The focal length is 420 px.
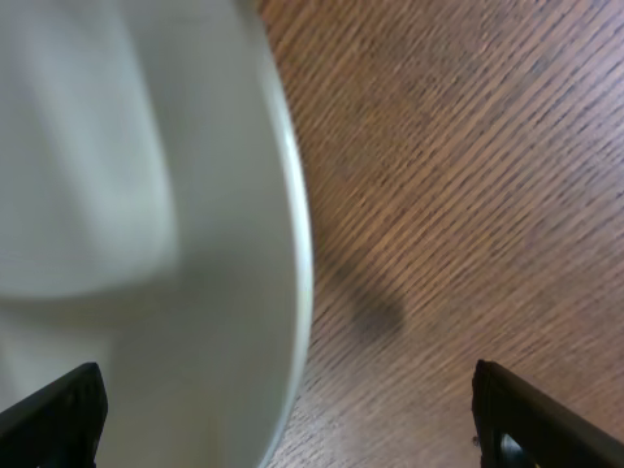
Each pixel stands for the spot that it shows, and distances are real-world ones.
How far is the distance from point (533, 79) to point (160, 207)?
9.1 cm

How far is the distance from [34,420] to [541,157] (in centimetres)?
11.5

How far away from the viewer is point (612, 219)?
4.06 inches

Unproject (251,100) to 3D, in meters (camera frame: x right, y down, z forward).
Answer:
(-0.014, -0.030, 0.093)

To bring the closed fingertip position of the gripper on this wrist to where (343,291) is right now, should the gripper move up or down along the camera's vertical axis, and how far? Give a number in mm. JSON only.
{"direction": "up", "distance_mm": 18}

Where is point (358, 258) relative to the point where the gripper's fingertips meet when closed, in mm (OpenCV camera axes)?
(20, -28, 19)

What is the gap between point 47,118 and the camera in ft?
0.33

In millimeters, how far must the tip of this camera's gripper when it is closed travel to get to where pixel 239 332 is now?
26

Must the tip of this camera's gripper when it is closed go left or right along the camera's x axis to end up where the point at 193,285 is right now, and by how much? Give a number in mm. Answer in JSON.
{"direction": "left", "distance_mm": 25}

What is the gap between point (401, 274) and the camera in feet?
0.38

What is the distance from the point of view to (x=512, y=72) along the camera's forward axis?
9.1 cm

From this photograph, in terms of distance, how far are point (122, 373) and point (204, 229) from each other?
0.06 m

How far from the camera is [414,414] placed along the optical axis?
136mm

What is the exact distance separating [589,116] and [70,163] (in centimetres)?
12.3

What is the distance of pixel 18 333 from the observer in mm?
132

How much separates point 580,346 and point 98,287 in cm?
13.7

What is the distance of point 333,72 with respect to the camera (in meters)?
0.09

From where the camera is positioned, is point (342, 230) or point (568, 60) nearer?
point (568, 60)

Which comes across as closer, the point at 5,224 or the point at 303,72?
the point at 303,72

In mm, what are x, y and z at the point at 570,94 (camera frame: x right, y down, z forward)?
(54, -29, 92)

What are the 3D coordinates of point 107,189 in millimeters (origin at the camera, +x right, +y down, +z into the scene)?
(-54, -12, 107)

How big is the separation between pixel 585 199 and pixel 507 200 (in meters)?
0.02

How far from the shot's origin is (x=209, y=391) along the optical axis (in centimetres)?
12.6

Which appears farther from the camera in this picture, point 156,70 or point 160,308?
point 160,308

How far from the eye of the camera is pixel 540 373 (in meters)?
0.12
